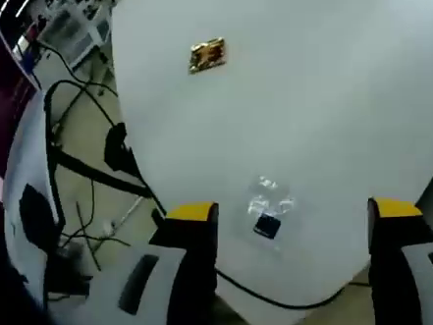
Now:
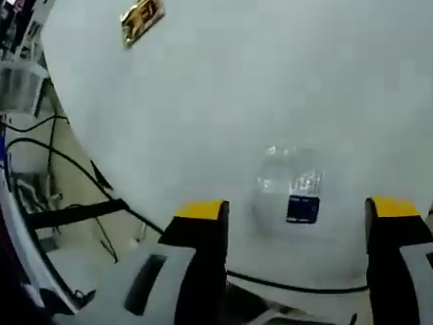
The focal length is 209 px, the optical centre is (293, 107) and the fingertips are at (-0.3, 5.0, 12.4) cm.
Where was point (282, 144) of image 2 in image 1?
[271, 179]
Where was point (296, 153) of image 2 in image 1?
[278, 187]
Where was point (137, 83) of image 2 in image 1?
[189, 104]
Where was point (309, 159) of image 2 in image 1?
[287, 193]
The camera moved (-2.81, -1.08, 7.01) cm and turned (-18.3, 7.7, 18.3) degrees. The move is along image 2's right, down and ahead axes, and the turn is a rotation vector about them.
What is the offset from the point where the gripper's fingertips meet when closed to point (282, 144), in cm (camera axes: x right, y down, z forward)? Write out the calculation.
Same point in image 1: (271, 179)
Lens distortion: too large to triangulate
Depth by eye: about 14.4 cm
Right of the camera = (x - centre x) * depth / focal length = (282 - 293) * 14.4 / 209 = -0.8 cm
Down from the camera = (y - centre y) * depth / focal length = (144 - 107) * 14.4 / 209 = 2.5 cm
Offset = (right, down, depth) - fingertips = (-0.8, 2.5, 14.4) - (-0.3, 5.0, 12.4) = (-0.5, -2.5, 2.0) cm
Between the fingers? no
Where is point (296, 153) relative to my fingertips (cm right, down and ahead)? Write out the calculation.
Same point in image 1: (278, 187)
Lens distortion: small
Corrected for the turn = (278, 187) rotated by (18.3, -7.7, -18.3) degrees = (266, 123)
Shift in x = 266 - 296 = -30 px
Pixels from centre = 266 - 293 = -27 px
Depth = (focal length * move right - pixels from centre * move ahead) / shift = (209 * (-2.81) - (-27) * 7.01) / (-30) = (-587.29 - (-189.27)) / (-30) = -398.02 / (-30) = 13.3 cm
Right of the camera = (x - centre x) * depth / focal length = (296 - 293) * 13.3 / 209 = 0.2 cm
Down from the camera = (y - centre y) * depth / focal length = (153 - 107) * 13.3 / 209 = 2.9 cm
Offset = (right, down, depth) - fingertips = (0.2, 2.9, 13.3) - (-0.3, 5.0, 12.4) = (0.5, -2.1, 0.9) cm
Between the fingers? no
